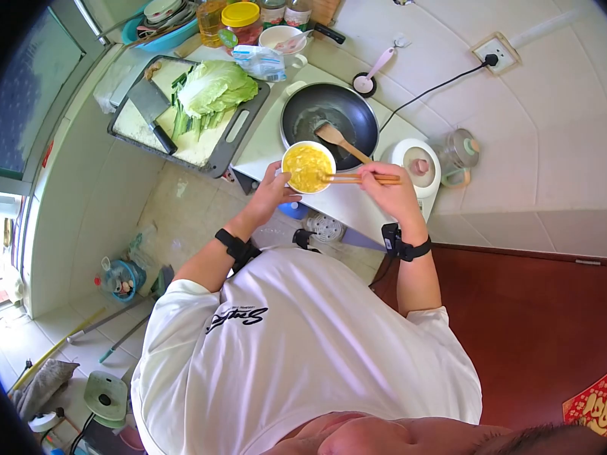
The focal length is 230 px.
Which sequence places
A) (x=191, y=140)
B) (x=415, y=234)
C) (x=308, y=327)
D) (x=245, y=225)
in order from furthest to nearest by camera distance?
(x=191, y=140), (x=245, y=225), (x=415, y=234), (x=308, y=327)

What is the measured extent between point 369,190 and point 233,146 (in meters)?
0.326

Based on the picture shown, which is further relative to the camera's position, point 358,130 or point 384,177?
point 358,130

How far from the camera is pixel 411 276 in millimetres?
396

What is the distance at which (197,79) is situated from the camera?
42.3 centimetres

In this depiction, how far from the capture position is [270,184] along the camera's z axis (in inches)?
17.84

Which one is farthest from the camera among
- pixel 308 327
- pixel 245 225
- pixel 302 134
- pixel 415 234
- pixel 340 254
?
pixel 340 254

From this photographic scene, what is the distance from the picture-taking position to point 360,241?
1388 millimetres

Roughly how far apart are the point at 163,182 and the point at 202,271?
1151 millimetres

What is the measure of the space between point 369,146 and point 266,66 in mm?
380

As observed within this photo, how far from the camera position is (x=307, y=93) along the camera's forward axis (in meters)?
0.651

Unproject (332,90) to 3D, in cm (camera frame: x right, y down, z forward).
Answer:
(8.0, -41.7, 61.4)

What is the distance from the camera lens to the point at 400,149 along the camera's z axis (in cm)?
63.7

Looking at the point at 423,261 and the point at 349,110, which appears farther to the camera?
the point at 349,110

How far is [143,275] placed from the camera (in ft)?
3.814

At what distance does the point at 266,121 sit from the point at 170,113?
299mm

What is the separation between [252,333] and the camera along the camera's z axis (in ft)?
0.774

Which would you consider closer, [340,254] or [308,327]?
[308,327]

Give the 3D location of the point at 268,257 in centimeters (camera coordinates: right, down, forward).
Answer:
(-6.2, 5.4, 40.9)

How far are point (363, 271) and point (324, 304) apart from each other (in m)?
1.194

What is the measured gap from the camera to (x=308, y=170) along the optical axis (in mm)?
507

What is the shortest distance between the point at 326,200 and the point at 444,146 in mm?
436

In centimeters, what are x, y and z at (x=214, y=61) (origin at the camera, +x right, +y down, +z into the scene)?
(-22.5, -39.8, 42.7)
